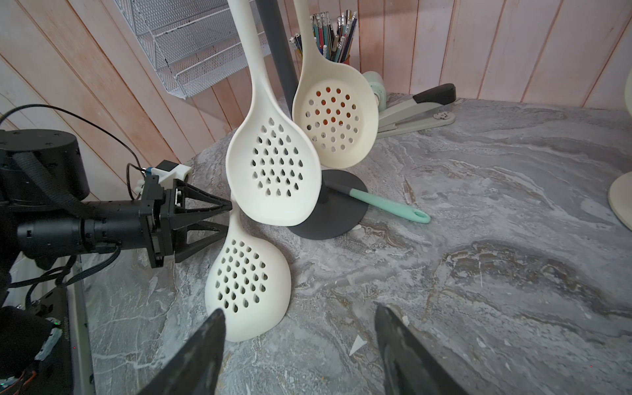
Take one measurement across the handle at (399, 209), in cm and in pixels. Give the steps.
Real size ≈ 11.1 cm
Endpoints: (349, 193), (430, 220)
Size in the image = sqrt((430 - 349)^2 + (220 - 193)^2) = 85 px
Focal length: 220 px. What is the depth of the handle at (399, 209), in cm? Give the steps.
Depth = focal length * real size / size in the image = 220 * 11.1 / 85 = 28.7 cm
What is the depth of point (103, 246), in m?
0.25
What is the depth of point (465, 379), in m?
0.18
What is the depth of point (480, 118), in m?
0.40
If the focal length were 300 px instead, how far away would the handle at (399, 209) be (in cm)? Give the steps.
Depth = focal length * real size / size in the image = 300 * 11.1 / 85 = 39.2 cm
